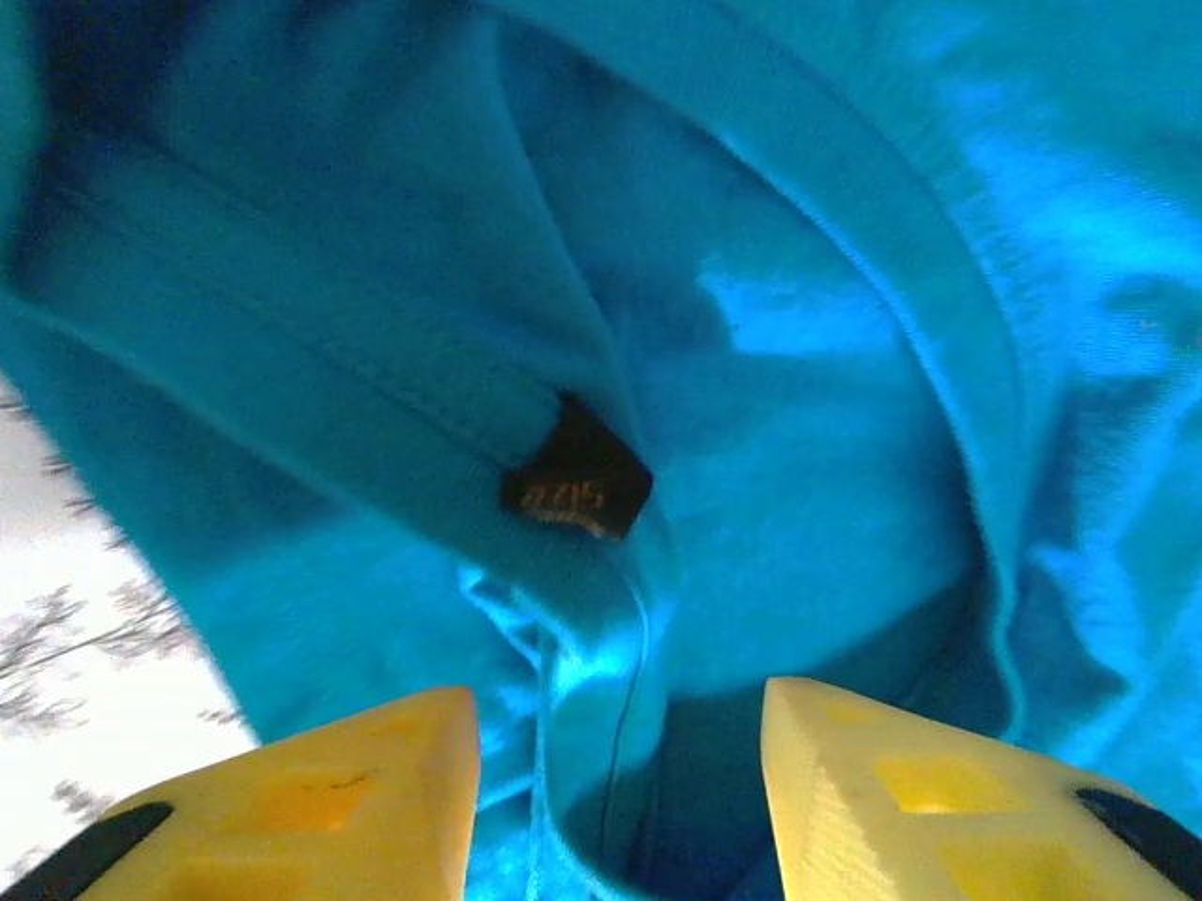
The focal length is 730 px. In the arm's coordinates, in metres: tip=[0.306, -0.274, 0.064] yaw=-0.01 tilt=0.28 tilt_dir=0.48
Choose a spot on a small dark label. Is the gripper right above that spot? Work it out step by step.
Small dark label: at (577, 479)
Going straight down, the gripper lands at: (594, 653)
Error right in the picture ≈ -0.003 m
Error up in the picture ≈ 0.029 m
Picture right, in the arm's axes = (cos(yaw), sin(yaw)) = (cos(-0.01), sin(-0.01)) = (1.000, -0.010)
Picture up, in the arm's axes = (-sin(yaw), cos(yaw)) = (0.010, 1.000)
Move = error right × picture right + error up × picture up = -0.003 × (1.000, -0.010) + 0.029 × (0.010, 1.000) = (-0.003, 0.029) m
Target = tip + move = (0.306, -0.274) + (-0.003, 0.029) = (0.303, -0.245) m
Distance to move = √((-0.003)² + 0.029²) = 0.029 m
Lined up (within 0.02 m)? 0.029 ≥ 0.02, so no
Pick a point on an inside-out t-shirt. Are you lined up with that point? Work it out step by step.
Inside-out t-shirt: at (808, 376)
Going straight down, the gripper lands at: (594, 653)
Error right in the picture ≈ 0.041 m
Error up in the picture ≈ 0.035 m
Picture right, in the arm's axes = (cos(yaw), sin(yaw)) = (cos(-0.01), sin(-0.01)) = (1.000, -0.010)
Picture up, in the arm's axes = (-sin(yaw), cos(yaw)) = (0.010, 1.000)
Move = error right × picture right + error up × picture up = 0.041 × (1.000, -0.010) + 0.035 × (0.010, 1.000) = (0.041, 0.035) m
Target = tip + move = (0.306, -0.274) + (0.041, 0.035) = (0.347, -0.239) m
Distance to move = √(0.041² + 0.035²) = 0.054 m
Lined up (within 0.02 m)? 0.054 ≥ 0.02, so no
